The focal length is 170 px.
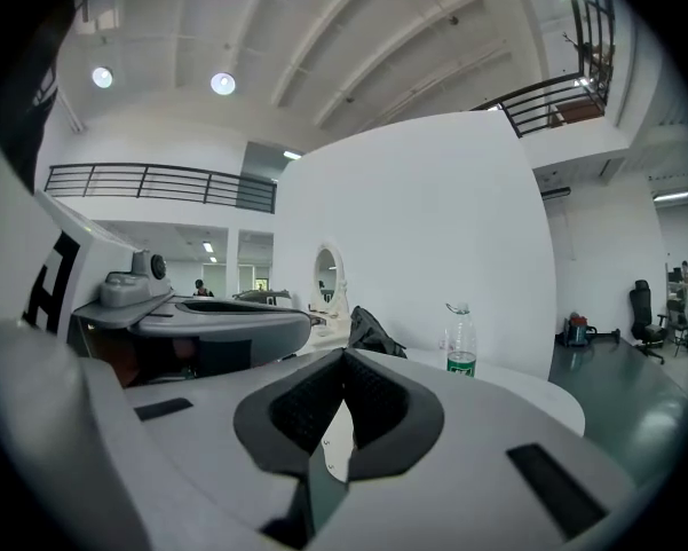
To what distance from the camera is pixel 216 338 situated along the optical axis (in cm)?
6.2

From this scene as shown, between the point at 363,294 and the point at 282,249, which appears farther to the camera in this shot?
the point at 282,249

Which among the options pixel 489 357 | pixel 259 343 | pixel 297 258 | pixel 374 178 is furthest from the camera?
pixel 297 258

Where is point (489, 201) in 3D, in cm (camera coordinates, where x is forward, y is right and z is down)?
(63.3, 69.2, -34.7)

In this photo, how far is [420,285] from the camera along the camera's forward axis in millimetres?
952

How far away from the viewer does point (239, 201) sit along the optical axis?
3.420 metres

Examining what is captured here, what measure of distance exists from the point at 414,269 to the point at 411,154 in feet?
2.567

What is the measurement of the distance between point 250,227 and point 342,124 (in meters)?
4.087

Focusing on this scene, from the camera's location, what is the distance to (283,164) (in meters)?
4.034

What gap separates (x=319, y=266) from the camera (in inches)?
76.24

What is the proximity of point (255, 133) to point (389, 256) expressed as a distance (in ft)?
16.074

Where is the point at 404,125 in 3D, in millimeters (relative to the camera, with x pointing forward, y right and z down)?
(989, 453, -1113)

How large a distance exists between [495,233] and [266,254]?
4507 millimetres

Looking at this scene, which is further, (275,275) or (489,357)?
(275,275)

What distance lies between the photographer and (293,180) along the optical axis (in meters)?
2.840

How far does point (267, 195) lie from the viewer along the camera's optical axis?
3833 millimetres

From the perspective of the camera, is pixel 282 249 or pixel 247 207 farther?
pixel 247 207

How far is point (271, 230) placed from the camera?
12.261ft

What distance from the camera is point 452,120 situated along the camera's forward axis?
709 mm

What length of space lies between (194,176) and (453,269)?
190.23 inches

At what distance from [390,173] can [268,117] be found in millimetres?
4932

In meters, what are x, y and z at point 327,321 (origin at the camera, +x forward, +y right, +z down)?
(1.540, -0.145, 0.416)

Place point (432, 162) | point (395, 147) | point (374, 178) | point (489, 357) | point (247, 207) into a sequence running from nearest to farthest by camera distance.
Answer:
point (489, 357)
point (432, 162)
point (395, 147)
point (374, 178)
point (247, 207)
